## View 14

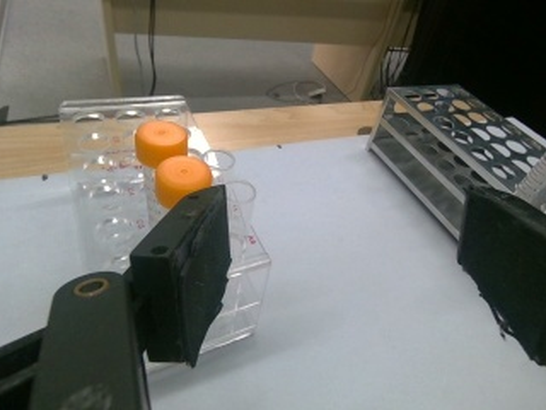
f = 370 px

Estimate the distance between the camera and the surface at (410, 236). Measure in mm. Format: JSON {"value_mm": 309}
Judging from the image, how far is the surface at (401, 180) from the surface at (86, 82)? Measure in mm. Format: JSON {"value_mm": 1715}
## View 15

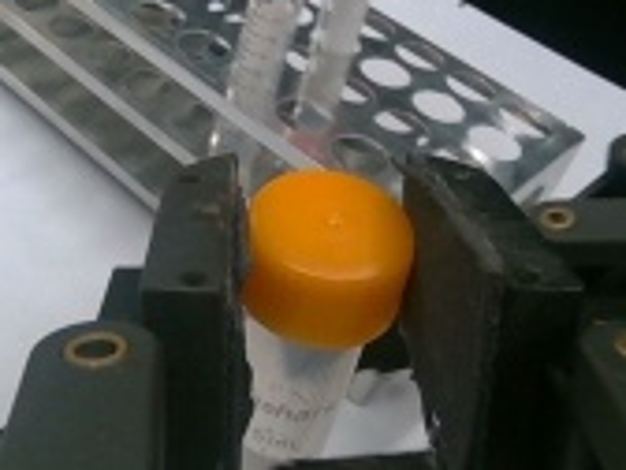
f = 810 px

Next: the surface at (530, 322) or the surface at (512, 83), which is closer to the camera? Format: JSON {"value": "surface at (530, 322)"}
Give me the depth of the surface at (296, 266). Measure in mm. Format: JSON {"value_mm": 93}
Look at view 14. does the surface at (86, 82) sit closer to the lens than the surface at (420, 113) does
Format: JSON {"value": false}
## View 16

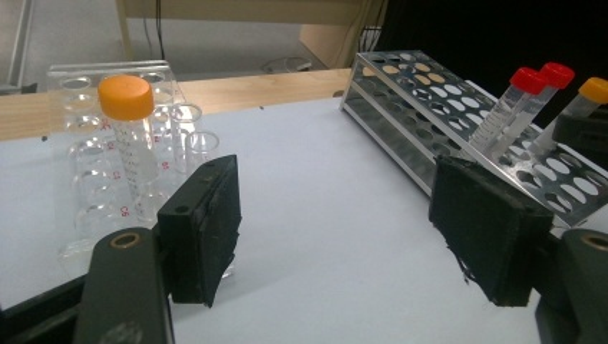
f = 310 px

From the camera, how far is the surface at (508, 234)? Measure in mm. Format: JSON {"value_mm": 70}
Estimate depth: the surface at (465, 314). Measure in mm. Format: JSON {"value_mm": 223}
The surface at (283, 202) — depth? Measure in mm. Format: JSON {"value_mm": 262}
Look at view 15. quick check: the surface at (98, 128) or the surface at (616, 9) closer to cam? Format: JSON {"value": "surface at (98, 128)"}
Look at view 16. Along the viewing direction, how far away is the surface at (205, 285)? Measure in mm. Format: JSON {"value_mm": 72}
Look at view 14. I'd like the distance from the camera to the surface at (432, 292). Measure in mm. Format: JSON {"value_mm": 270}
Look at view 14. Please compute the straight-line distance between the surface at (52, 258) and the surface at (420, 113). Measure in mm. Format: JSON {"value_mm": 303}
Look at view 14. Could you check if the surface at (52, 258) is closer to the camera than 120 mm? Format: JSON {"value": false}
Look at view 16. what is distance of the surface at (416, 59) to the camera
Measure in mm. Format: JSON {"value_mm": 356}
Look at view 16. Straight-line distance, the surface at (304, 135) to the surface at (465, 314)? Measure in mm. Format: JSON {"value_mm": 214}
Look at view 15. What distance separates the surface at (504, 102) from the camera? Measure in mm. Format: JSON {"value_mm": 296}
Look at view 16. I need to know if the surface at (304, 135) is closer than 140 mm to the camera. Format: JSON {"value": false}
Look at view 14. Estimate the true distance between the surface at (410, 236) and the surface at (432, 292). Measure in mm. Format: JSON {"value_mm": 56}
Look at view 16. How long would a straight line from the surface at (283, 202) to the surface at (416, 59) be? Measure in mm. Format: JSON {"value_mm": 234}
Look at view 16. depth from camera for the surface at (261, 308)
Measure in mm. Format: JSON {"value_mm": 197}
